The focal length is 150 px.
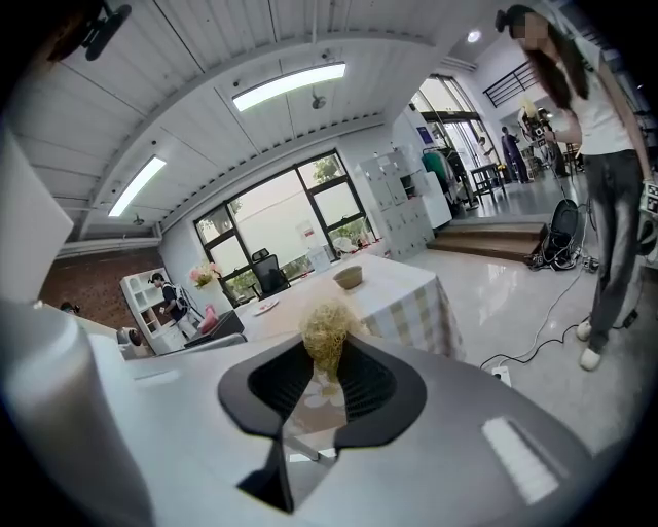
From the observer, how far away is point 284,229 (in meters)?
3.07

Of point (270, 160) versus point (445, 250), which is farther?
point (270, 160)

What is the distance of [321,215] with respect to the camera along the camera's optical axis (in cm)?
307.6

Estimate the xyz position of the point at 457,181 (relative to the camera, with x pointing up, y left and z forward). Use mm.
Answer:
(1585, -2720, 2497)

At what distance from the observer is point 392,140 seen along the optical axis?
105.87 inches

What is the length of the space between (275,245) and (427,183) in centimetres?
310.1

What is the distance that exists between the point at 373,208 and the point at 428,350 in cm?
258.1

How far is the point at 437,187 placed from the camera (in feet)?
7.87

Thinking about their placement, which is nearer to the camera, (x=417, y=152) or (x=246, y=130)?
(x=246, y=130)

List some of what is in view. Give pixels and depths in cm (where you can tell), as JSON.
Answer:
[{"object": "bowl", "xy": [350, 275], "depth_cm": 56.7}, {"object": "person", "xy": [597, 154]}]

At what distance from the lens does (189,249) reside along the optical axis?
105.16 inches

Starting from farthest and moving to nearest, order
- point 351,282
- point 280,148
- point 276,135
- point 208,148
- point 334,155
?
point 334,155 → point 280,148 → point 276,135 → point 208,148 → point 351,282

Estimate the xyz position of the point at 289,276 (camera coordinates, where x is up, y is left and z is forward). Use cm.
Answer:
(-40.0, 79.2, 318.9)

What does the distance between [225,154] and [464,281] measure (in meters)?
3.73

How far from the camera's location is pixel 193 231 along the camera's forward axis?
9.034ft

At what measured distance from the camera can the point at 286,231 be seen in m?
3.08

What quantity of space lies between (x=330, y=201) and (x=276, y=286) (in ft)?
6.47

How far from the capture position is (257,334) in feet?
1.57
